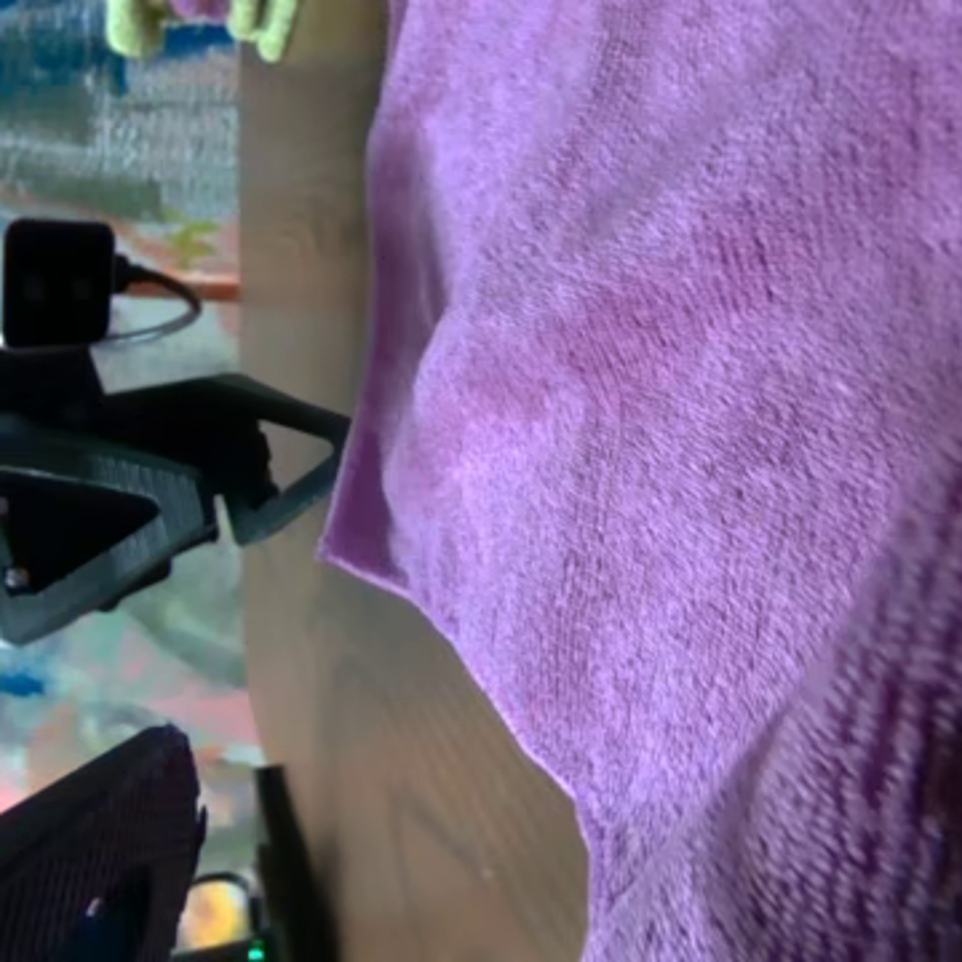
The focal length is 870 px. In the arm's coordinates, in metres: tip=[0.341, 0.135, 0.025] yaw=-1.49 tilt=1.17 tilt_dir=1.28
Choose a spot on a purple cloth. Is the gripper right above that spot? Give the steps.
Purple cloth: at (877, 455)
Spot straight below the gripper: (799, 742)
Error right in the picture ~ 0.011 m
Error up in the picture ~ 0.037 m
Picture right, in the arm's axes = (cos(yaw), sin(yaw)) = (cos(-1.49), sin(-1.49)) = (0.081, -0.997)
Picture up, in the arm's axes = (-sin(yaw), cos(yaw)) = (0.997, 0.081)
Move = error right * picture right + error up * picture up = 0.011 * (0.081, -0.997) + 0.037 * (0.997, 0.081) = (0.038, -0.008) m
Goal = tip + move = (0.341, 0.135) + (0.038, -0.008) = (0.379, 0.127) m
Length of the move = sqrt(0.038**2 + (-0.008)**2) = 0.039 m
Lined up (within 0.02 m)? 0.039 >= 0.02, so no
